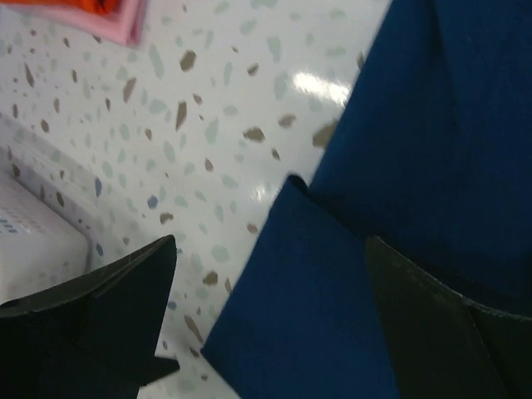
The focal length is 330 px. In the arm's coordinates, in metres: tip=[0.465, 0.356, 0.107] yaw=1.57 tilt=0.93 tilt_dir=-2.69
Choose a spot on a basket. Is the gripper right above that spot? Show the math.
Basket: pixel (33, 240)
Spot straight below the gripper: (327, 225)
Offset right in the image: about -0.289 m
Offset up in the image: about -0.030 m
Image right, in the arm's axes = (cos(yaw), sin(yaw)) = (cos(1.57), sin(1.57)) = (0.001, 1.000)
Image up, in the arm's axes = (-sin(yaw), cos(yaw)) = (-1.000, 0.001)
Move = offset right * image right + offset up * image up = -0.289 * (0.001, 1.000) + (-0.030) * (-1.000, 0.001) = (0.030, -0.289) m
Goal = tip + move = (0.465, 0.356) + (0.030, -0.289) = (0.495, 0.067) m
Distance to move = sqrt(0.030^2 + (-0.289)^2) = 0.291 m
Lined up (within 0.02 m)? 0.291 >= 0.02, so no
